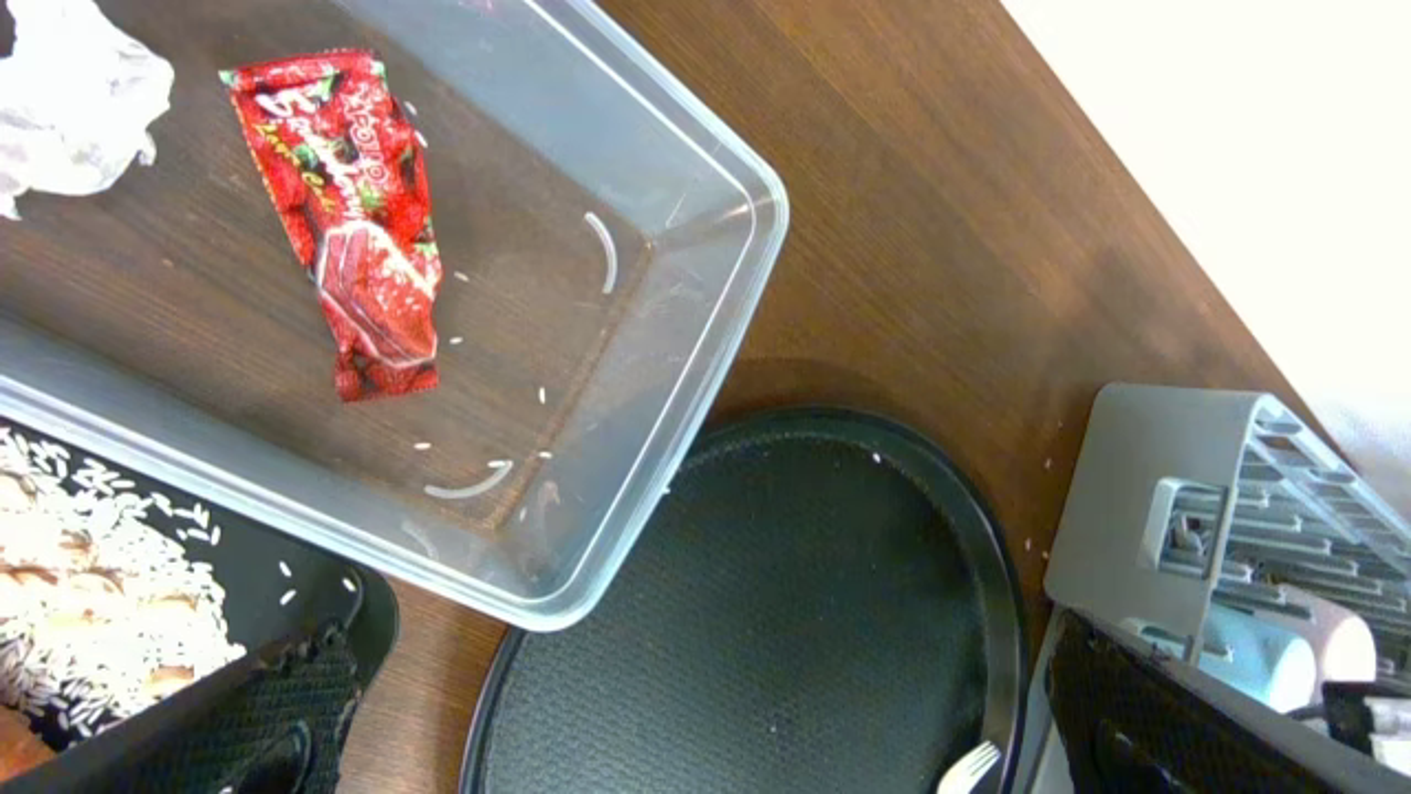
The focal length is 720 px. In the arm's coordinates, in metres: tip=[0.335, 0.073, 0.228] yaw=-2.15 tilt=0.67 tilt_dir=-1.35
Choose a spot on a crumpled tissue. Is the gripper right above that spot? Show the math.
Crumpled tissue: pixel (80, 89)
Spot straight below the gripper: (433, 476)
Error right in the image ≈ -0.115 m
Error up in the image ≈ 0.134 m
Image right, in the arm's axes = (cos(yaw), sin(yaw)) = (cos(-2.15), sin(-2.15)) = (-0.547, -0.837)
Image up, in the arm's axes = (-sin(yaw), cos(yaw)) = (0.837, -0.547)
Move = error right × image right + error up × image up = -0.115 × (-0.547, -0.837) + 0.134 × (0.837, -0.547) = (0.175, 0.023) m
Target = tip + move = (0.335, 0.073) + (0.175, 0.023) = (0.510, 0.096) m
Distance to move = √(0.175² + 0.023²) = 0.177 m
Lined up (within 0.02 m)? 0.177 ≥ 0.02, so no
